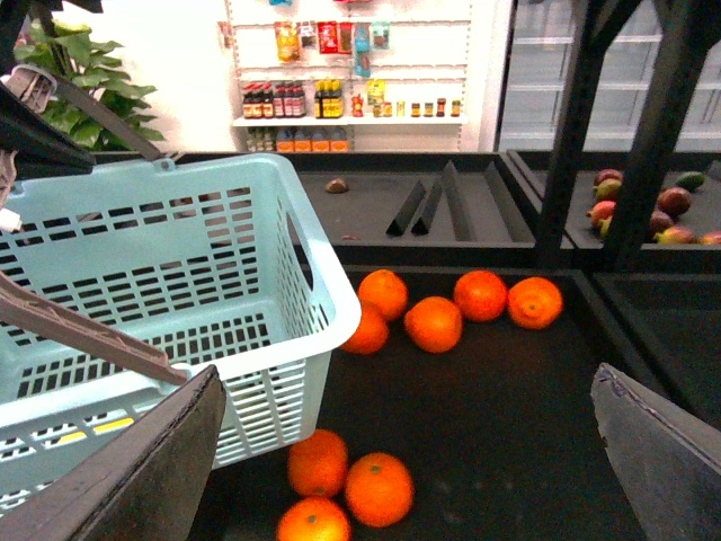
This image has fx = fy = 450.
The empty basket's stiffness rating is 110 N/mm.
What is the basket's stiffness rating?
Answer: 110 N/mm
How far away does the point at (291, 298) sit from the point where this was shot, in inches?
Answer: about 19.1 inches
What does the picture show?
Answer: A pale green plastic basket and several oranges are in a black produce display, with shelves of bottles and packets behind.
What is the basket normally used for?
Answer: Carrying shopping items
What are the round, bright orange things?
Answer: Oranges
